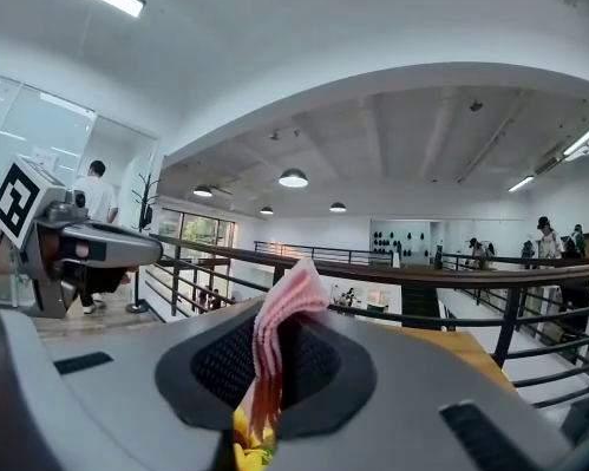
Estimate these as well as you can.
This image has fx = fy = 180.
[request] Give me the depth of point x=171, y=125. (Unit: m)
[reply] Somewhere near 2.040 metres.
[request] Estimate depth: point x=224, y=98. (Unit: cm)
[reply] Depth: 154.1 centimetres.
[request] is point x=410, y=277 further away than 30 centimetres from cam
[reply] Yes.
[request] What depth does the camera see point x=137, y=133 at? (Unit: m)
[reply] It's about 1.740 metres away.
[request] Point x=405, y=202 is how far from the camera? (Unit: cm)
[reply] Maybe 543.6 centimetres.
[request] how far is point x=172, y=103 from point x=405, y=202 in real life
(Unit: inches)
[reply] Best guess: 260.2 inches.
